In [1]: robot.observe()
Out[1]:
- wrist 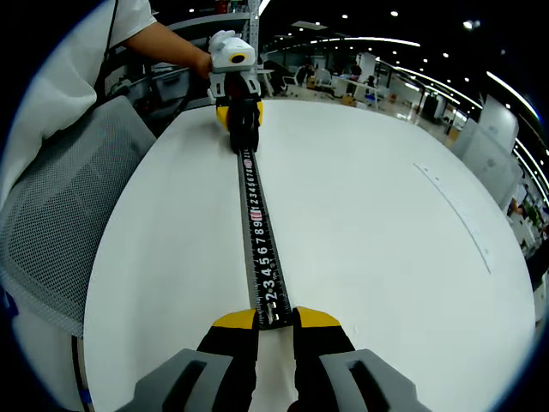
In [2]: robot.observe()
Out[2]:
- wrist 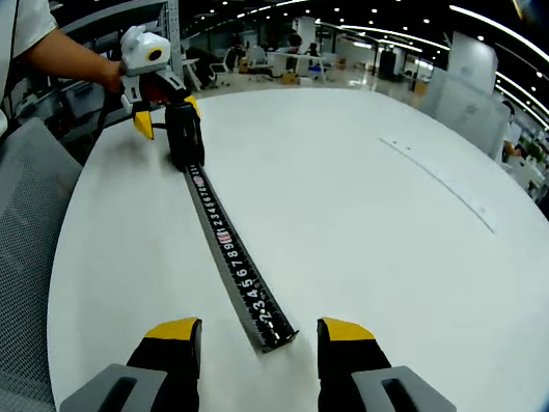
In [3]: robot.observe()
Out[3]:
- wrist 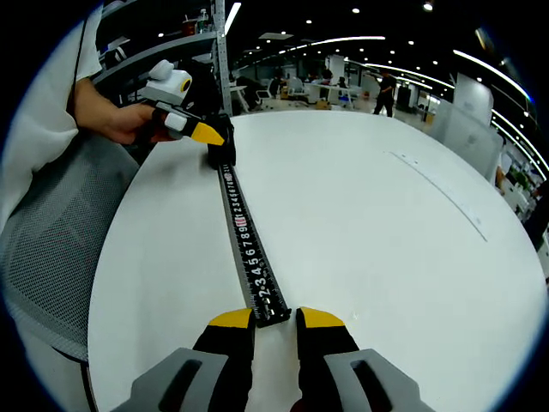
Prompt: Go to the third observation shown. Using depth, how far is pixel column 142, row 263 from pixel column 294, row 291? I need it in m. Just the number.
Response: 0.155

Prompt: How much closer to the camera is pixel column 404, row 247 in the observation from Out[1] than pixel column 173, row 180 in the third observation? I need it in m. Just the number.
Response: 0.121

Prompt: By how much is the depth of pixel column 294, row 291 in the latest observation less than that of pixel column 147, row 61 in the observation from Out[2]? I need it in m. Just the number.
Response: 0.119

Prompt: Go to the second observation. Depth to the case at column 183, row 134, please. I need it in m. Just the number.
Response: 0.265

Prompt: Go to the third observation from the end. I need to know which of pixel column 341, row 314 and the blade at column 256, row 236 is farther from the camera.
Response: blade at column 256, row 236

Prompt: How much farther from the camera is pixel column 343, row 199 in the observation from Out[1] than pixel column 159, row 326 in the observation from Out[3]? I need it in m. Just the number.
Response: 0.107

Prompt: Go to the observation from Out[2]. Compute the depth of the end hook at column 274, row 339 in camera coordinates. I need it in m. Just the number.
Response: 0.124

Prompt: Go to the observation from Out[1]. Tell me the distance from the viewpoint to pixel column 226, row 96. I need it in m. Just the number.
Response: 0.292

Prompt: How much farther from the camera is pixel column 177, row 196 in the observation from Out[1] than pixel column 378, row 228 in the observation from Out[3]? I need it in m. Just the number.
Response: 0.034

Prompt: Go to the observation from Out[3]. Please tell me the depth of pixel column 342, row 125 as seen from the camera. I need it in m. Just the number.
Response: 0.479

